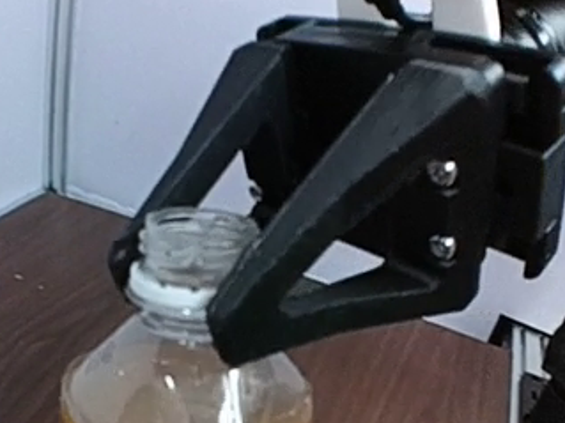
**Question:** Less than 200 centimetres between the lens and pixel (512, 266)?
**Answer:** Yes

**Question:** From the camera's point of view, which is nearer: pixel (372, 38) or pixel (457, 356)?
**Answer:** Pixel (372, 38), by the look of it.

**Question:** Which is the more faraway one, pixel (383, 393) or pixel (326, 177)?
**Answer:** pixel (383, 393)

